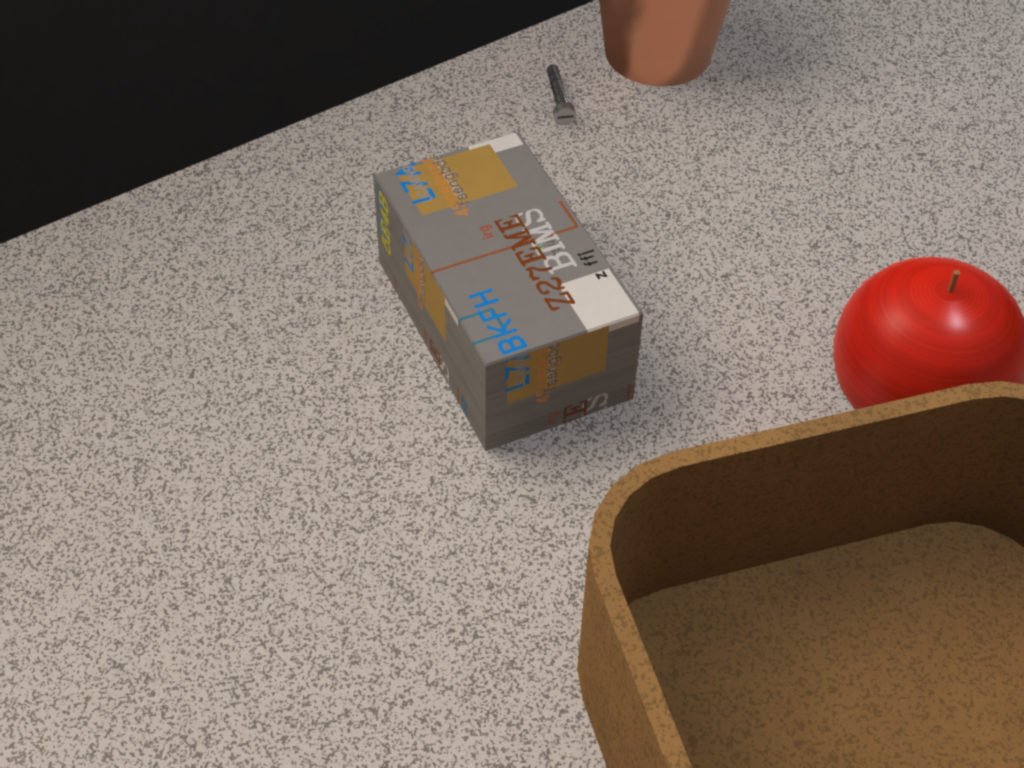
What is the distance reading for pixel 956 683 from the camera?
574mm

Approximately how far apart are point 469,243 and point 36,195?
34.2 centimetres

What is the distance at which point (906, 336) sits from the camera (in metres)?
0.60

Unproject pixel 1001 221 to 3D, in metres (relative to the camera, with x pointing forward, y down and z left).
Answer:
(0.733, -0.075, -0.227)

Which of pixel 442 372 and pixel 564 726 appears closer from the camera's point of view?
pixel 564 726

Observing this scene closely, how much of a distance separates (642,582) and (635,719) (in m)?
0.10

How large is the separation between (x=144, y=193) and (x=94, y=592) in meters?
0.22

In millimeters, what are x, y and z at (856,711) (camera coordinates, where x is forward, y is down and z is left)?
(566, 117, -123)

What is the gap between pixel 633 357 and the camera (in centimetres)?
63.8

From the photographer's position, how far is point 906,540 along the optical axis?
613mm

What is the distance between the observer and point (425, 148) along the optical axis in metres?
0.76

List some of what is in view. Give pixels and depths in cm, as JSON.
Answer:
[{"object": "bolt", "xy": [562, 106], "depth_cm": 76.3}]

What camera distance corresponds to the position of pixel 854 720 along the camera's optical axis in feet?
1.85

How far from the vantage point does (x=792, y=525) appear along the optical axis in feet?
1.93

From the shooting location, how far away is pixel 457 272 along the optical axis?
2.071 ft

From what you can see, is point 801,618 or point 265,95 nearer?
point 801,618

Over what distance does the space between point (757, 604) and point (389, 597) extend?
0.14 metres

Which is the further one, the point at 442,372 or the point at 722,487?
the point at 442,372
